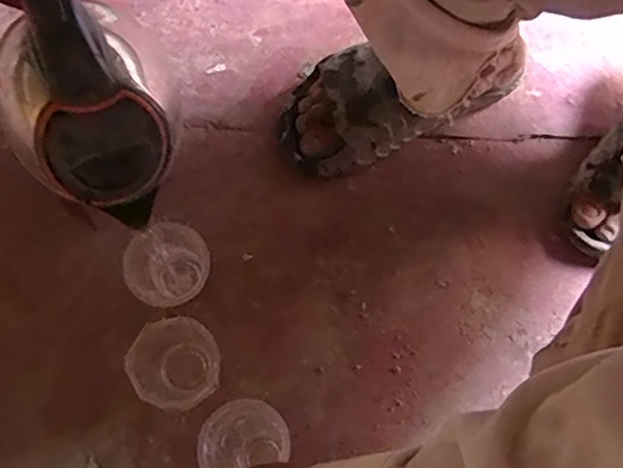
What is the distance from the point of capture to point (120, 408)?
1.868ft

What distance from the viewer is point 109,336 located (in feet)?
1.95

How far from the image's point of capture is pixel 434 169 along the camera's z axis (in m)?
0.65

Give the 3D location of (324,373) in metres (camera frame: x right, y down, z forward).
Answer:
(0.013, 0.134, 0.577)

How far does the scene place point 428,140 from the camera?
655 mm

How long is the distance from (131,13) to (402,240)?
1.351ft

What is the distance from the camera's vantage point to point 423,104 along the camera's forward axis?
491 mm

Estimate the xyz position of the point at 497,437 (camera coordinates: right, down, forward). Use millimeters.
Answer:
(85, 93, 274)

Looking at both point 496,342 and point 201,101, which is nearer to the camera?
point 496,342

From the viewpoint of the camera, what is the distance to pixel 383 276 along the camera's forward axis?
610mm

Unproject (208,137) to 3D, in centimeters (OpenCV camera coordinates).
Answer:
(-11.1, -10.4, 64.5)

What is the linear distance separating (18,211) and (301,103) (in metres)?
0.32

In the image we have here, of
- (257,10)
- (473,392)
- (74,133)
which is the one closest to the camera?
(74,133)

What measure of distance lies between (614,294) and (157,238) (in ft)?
1.17

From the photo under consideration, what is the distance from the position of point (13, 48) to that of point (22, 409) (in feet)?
1.08

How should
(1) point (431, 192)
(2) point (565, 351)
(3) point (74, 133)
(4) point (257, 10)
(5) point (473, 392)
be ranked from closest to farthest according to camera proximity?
(2) point (565, 351)
(3) point (74, 133)
(5) point (473, 392)
(1) point (431, 192)
(4) point (257, 10)

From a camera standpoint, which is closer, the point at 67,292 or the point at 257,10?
the point at 67,292

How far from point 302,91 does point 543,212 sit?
0.949 feet

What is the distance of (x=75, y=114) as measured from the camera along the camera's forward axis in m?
0.41

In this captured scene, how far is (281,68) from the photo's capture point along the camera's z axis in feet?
2.24

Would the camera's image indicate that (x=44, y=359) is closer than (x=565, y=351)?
No

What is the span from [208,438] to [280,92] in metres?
0.38

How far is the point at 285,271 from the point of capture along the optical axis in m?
0.61
